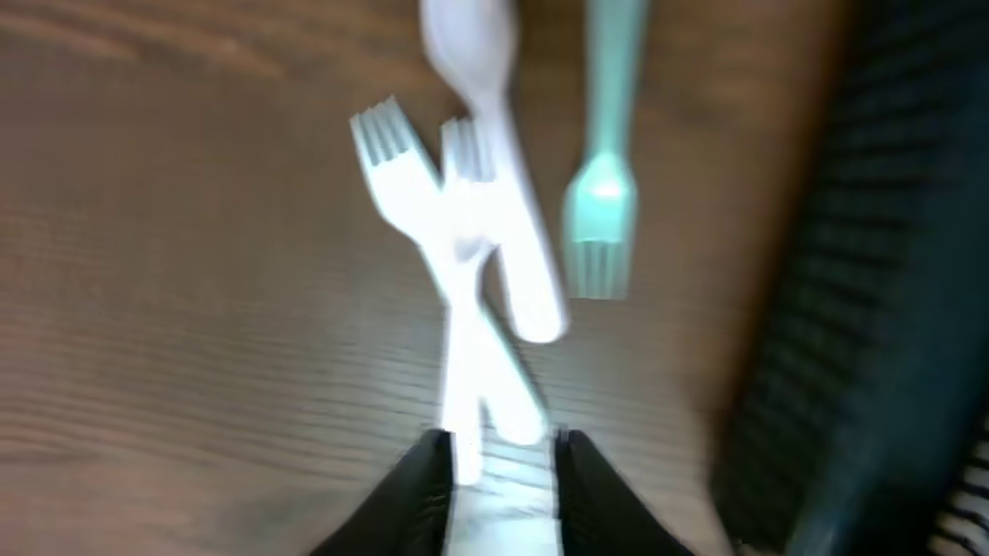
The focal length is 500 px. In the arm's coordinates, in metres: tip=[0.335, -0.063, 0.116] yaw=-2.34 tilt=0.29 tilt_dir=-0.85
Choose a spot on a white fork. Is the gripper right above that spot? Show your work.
White fork: at (462, 155)
Going straight down, the gripper lands at: (488, 305)
Gap right in the picture ~ -0.011 m
Gap up in the picture ~ 0.065 m
Picture right, in the arm's axes = (cos(yaw), sin(yaw)) = (cos(-2.34), sin(-2.34)) = (-0.696, -0.718)
Picture up, in the arm's axes = (-sin(yaw), cos(yaw)) = (0.718, -0.696)
Move = gap right * picture right + gap up * picture up = -0.011 * (-0.696, -0.718) + 0.065 * (0.718, -0.696) = (0.054, -0.037) m
New position = tip + move = (0.335, -0.063) + (0.054, -0.037) = (0.389, -0.100) m
Distance to move = sqrt(0.054**2 + (-0.037)**2) = 0.065 m
Lined up (within 0.02 m)? 0.065 >= 0.02, so no
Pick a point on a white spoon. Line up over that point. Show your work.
White spoon: at (462, 37)
Going straight down, the gripper lands at: (488, 305)
Gap right in the picture ~ -0.011 m
Gap up in the picture ~ 0.109 m
Picture right, in the arm's axes = (cos(yaw), sin(yaw)) = (cos(-2.34), sin(-2.34)) = (-0.696, -0.718)
Picture up, in the arm's axes = (-sin(yaw), cos(yaw)) = (0.718, -0.696)
Move = gap right * picture right + gap up * picture up = -0.011 * (-0.696, -0.718) + 0.109 * (0.718, -0.696) = (0.086, -0.068) m
New position = tip + move = (0.335, -0.063) + (0.086, -0.068) = (0.421, -0.131) m
Distance to move = sqrt(0.086**2 + (-0.068)**2) = 0.110 m
Lined up to begin with (within 0.02 m)? 0.110 >= 0.02, so no
